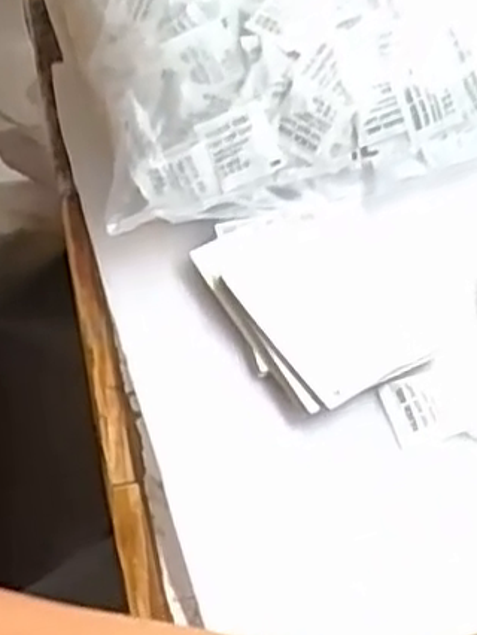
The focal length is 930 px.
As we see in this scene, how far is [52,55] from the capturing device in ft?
2.155

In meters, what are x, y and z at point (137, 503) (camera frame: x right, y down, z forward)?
(-0.050, 0.093, 0.475)

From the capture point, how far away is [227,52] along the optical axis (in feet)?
1.793

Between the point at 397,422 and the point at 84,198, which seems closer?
the point at 397,422

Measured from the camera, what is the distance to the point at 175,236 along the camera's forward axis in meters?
0.547

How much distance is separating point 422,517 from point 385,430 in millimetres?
48

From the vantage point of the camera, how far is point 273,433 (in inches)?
19.89

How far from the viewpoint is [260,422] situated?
1.665 ft

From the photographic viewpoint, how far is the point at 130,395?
20.15 inches

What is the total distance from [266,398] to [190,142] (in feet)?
0.507

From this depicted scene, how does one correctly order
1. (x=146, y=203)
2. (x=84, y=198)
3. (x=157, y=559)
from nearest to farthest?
1. (x=157, y=559)
2. (x=146, y=203)
3. (x=84, y=198)

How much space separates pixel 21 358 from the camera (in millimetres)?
1471

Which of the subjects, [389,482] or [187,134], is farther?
[187,134]

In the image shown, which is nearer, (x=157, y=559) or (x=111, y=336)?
(x=157, y=559)

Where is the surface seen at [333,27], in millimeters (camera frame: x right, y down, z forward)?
(57, -175, 547)

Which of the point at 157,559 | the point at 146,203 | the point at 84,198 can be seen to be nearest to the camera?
the point at 157,559

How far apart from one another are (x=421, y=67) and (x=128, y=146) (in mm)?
185

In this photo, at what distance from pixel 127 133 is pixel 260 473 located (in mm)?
203

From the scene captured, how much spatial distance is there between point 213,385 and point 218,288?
0.056 metres

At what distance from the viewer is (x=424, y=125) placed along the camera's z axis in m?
0.564

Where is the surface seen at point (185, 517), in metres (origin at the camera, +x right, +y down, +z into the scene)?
(-0.028, 0.106, 0.501)

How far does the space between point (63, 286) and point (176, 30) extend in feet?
2.861

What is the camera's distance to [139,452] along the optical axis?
19.54 inches
